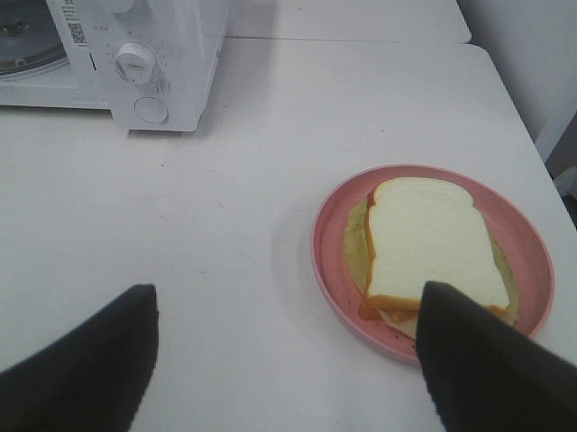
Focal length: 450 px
How far does the arm still need to advance before the fingertips are even with the sandwich @ 432,242? Round it.
Answer:
24cm more.
How far is the round pink plate @ 334,256 beyond where the jaws currently end, along the gripper axis? Round it.
Answer:
Something like 27cm.
Looking at the image, how far left or right of the fingertips is the round pink plate @ 334,256? Round it.
Answer:
5cm right, roughly.
sideways offset the sandwich @ 432,242 vs gripper
Round it.
Answer:
About 13cm right.
